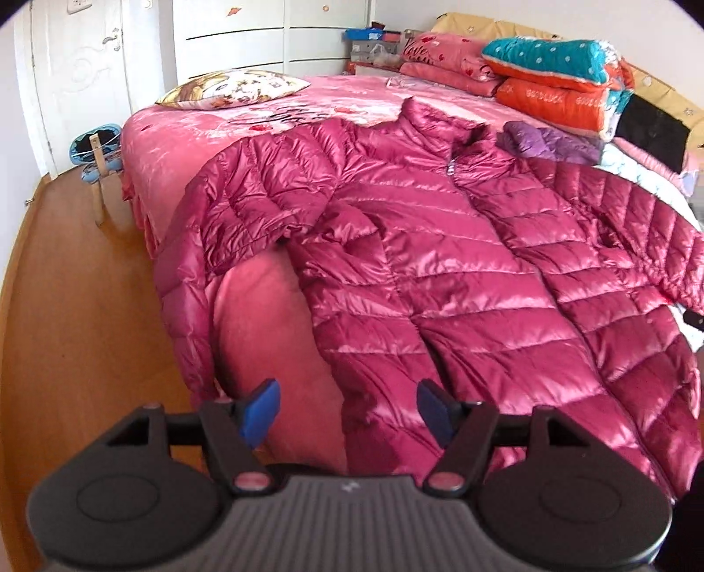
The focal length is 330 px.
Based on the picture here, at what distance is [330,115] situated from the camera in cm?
65.9

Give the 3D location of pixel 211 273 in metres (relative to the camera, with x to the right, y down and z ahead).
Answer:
(-0.134, -0.034, 0.297)

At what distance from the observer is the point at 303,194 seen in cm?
33.9

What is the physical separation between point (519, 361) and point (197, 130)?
0.720 meters

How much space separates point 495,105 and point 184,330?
146.1 cm

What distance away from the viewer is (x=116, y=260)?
981 mm

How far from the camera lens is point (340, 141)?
383 millimetres

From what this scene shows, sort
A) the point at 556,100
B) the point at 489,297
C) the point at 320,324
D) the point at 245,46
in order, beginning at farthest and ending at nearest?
the point at 245,46, the point at 556,100, the point at 489,297, the point at 320,324

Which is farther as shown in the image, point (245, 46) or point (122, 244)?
point (245, 46)

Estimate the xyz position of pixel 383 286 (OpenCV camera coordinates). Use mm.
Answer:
(27, -18, 258)

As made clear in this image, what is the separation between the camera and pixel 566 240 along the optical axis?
0.347 metres

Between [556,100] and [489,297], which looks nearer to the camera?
[489,297]

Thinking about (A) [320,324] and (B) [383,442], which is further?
(A) [320,324]

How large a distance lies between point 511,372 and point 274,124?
648 mm

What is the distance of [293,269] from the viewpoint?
273mm

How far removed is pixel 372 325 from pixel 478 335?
0.272 feet

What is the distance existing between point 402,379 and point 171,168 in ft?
1.648

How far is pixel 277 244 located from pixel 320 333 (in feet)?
0.421

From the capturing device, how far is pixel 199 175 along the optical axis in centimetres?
29.1

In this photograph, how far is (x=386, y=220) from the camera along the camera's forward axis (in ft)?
1.003

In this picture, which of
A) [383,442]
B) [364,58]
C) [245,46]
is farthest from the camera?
[364,58]

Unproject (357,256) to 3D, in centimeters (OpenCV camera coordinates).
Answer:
(0.6, -4.4, 27.0)

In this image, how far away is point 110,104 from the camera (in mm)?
1548
